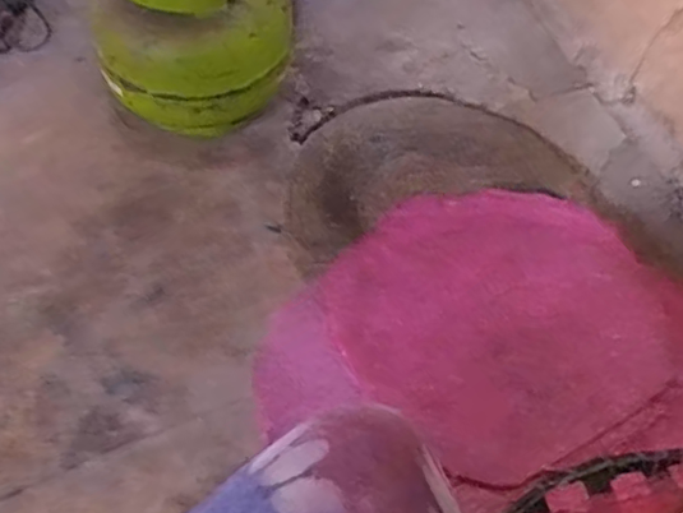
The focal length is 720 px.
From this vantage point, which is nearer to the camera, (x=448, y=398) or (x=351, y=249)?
(x=448, y=398)

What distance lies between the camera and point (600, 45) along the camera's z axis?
105.2cm

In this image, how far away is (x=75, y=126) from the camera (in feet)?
3.19

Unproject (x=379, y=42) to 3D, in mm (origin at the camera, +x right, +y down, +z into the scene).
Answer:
(60, -348, 1218)

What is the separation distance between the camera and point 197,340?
2.631 ft

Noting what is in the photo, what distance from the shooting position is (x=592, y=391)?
31.36 inches

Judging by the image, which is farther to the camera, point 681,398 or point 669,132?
point 669,132

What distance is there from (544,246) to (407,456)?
18.63 inches

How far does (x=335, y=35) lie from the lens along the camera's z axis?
48.07 inches

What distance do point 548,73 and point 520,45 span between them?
0.08 m

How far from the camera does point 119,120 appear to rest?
0.99m

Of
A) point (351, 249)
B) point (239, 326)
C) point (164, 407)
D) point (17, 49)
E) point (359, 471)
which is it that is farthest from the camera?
point (17, 49)

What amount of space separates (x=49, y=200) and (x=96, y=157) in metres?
0.09

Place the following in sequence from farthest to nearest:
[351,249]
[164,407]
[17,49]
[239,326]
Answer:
[17,49]
[351,249]
[239,326]
[164,407]

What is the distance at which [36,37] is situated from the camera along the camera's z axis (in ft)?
3.45

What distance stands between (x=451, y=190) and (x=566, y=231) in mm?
157

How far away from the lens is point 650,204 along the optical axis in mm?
978

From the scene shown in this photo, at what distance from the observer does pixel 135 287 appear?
0.83m

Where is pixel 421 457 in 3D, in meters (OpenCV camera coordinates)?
(0.055, 0.139, 0.496)

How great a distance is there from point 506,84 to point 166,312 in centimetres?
62.8

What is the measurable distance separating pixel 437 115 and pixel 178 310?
496mm

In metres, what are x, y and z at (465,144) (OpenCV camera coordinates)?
(0.171, -0.155, 1.042)
